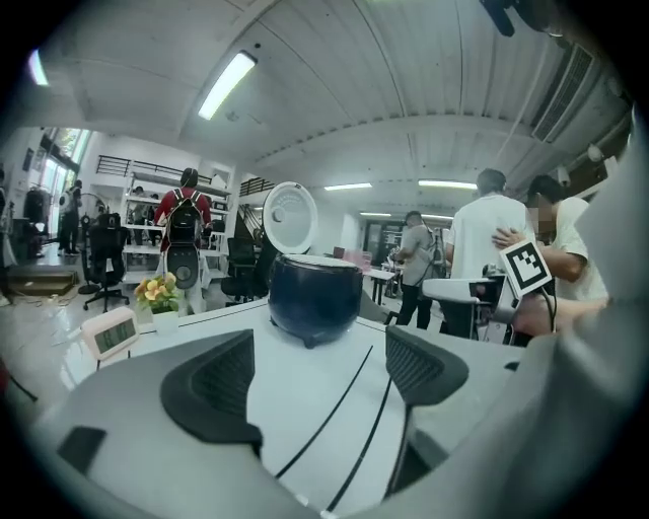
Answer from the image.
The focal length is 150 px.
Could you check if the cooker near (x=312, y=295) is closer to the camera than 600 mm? Yes.
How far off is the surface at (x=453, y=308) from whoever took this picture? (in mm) Depth: 167 mm.
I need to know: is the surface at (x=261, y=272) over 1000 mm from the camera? Yes.
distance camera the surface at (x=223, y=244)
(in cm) 299 cm from the camera.
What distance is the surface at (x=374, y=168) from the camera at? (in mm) About 3094 mm from the camera.
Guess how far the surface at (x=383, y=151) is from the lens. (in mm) 2397 mm from the camera.
